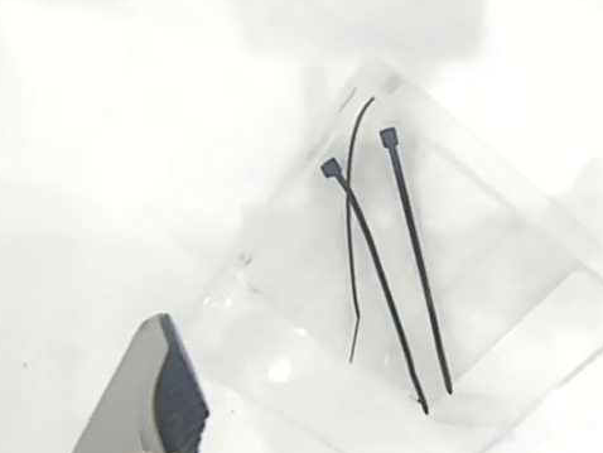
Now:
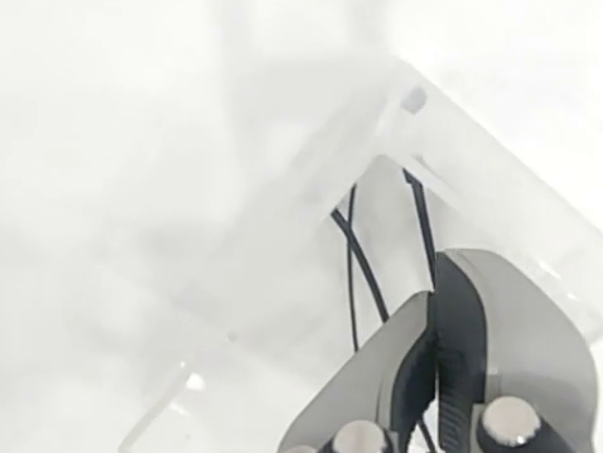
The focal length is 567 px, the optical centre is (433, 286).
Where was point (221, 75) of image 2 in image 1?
[253, 73]
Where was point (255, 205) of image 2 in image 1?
[276, 175]
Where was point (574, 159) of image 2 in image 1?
[517, 126]
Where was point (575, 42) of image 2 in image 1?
[506, 35]
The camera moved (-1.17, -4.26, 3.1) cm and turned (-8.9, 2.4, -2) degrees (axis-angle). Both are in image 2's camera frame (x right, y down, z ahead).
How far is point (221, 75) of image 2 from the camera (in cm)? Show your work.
Match in image 1: (253, 73)
Lens distortion: small
Without the rotation = (253, 73) rotated by (8.9, -2.4, 2) degrees = (221, -46)
Shift in y = -46 − 75 = -121 px
Pixels from centre = -46 − 286 = -332 px
Depth = (focal length × move down − pixels from centre × move ahead) / shift = (567 × (-4.26) − (-332) × 3.1) / (-121) = (-2415.42 − (-1029.2)) / (-121) = -1386.22 / (-121) = 11.5 cm
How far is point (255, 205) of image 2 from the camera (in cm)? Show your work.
Match in image 1: (276, 175)
Lens distortion: small
Without the rotation = (276, 175) rotated by (8.9, -2.4, 2) degrees = (248, 71)
Shift in y = 71 − 205 = -134 px
Pixels from centre = 71 − 286 = -215 px
Depth = (focal length × move down − pixels from centre × move ahead) / shift = (567 × (-4.26) − (-215) × 3.1) / (-134) = (-2415.42 − (-666.5)) / (-134) = -1748.92 / (-134) = 13.1 cm
